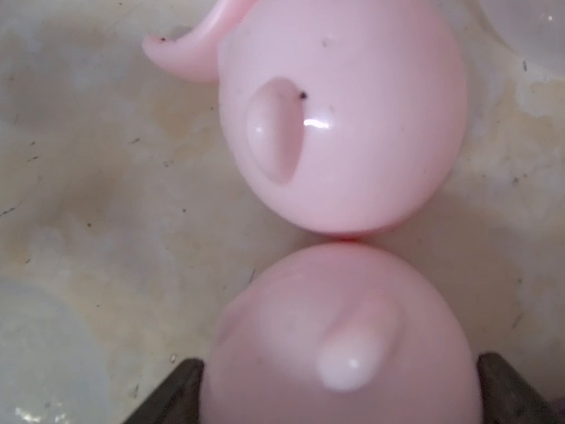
Operator: Which has more distance from the camera: the spot at (213, 121) or the spot at (506, 379)?
Robot: spot at (213, 121)
Operator: Identify the one closer to the camera: the spot at (447, 390) or the spot at (110, 234).
Robot: spot at (447, 390)
Operator: What's the distance to the spot at (506, 391) from the camera position? In centimetres, please. No need to be exact. Number only.
Robot: 8
Operator: Depth estimate for the spot at (87, 338), please. In centimetres, please. No need to be exact. Number only.
Robot: 13
Operator: Give an estimate of the distance between the spot at (87, 338) and the spot at (506, 391). In centimetres, please. No need to be exact. Number only.
Robot: 12
Operator: Looking at this photo, what's the depth of the spot at (524, 80)? In centimetres, please. No need to be exact. Number only.
Robot: 11
